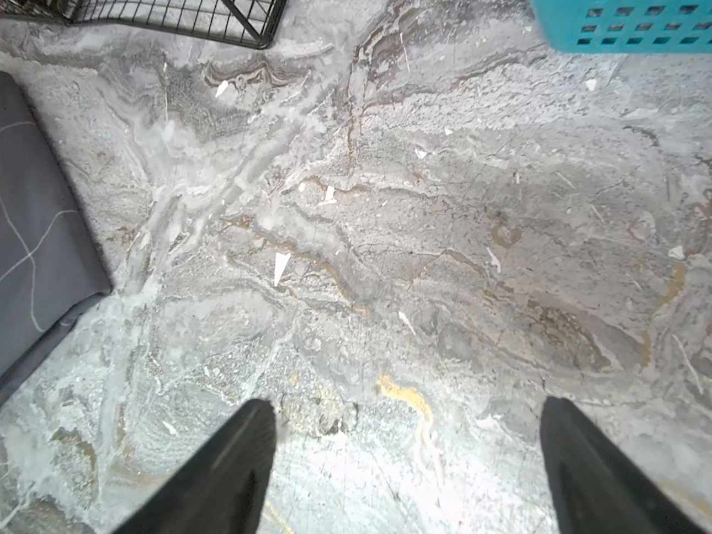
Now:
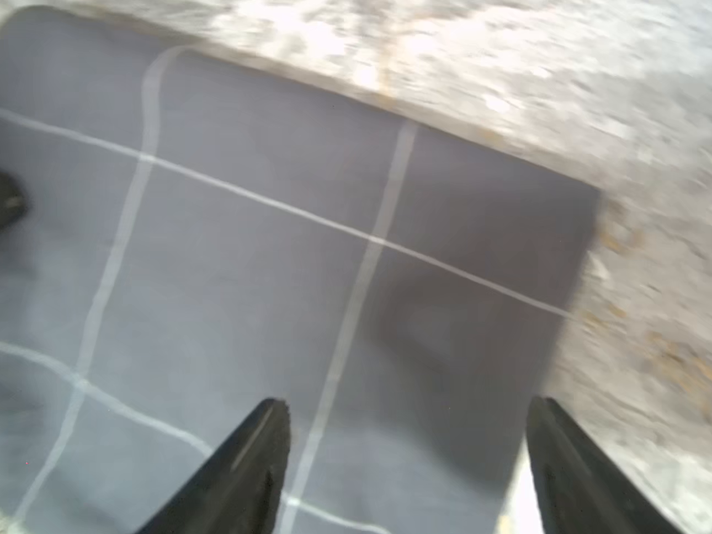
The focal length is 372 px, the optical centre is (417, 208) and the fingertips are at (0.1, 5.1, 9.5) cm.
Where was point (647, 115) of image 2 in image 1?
[518, 152]
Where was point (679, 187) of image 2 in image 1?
[543, 198]
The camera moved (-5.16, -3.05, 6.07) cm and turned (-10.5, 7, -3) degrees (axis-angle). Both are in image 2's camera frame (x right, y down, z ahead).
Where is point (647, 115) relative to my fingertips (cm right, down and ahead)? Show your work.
Match in image 1: (518, 152)
Lens distortion: small
Corrected for the turn = (518, 152) rotated by (10.5, -7, 3) degrees = (478, 86)
Disparity in x = 478 - 647 = -169 px
Pixels from centre = 478 - 417 = 61 px
Depth = (focal length · move right - pixels from centre · move ahead) / disparity = (372 · (-5.16) - 61 · 6.07) / (-169) = (-1919.52 - 370.27) / (-169) = -2289.79 / (-169) = 13.5 cm
Right of the camera ≈ 8.4 cm
Down from the camera ≈ -3.2 cm
Offset = (right, down, depth) - fingertips = (8.4, -3.2, 13.5) - (0.1, 5.1, 9.5) = (8.3, -8.3, 4.0) cm
If I closed now, would that point be between the fingertips? no
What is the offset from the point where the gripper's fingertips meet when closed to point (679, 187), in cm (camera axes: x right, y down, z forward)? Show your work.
Match in image 1: (543, 198)
Lens distortion: small
Corrected for the turn = (543, 198) rotated by (10.5, -7, 3) degrees = (498, 136)
Disparity in x = 498 - 679 = -181 px
Pixels from centre = 498 - 417 = 81 px
Depth = (focal length · move right - pixels from centre · move ahead) / disparity = (372 · (-5.16) - 81 · 6.07) / (-181) = (-1919.52 - 491.67) / (-181) = -2411.19 / (-181) = 13.3 cm
Right of the camera = (x - centre x) · depth / focal length = (679 - 417) · 13.3 / 372 = 9.4 cm
Down from the camera = (y - centre y) · depth / focal length = (187 - 208) · 13.3 / 372 = -0.8 cm
Offset = (right, down, depth) - fingertips = (9.4, -0.8, 13.3) - (0.1, 5.1, 9.5) = (9.3, -5.9, 3.8) cm
If I closed now, would that point be between the fingertips? no
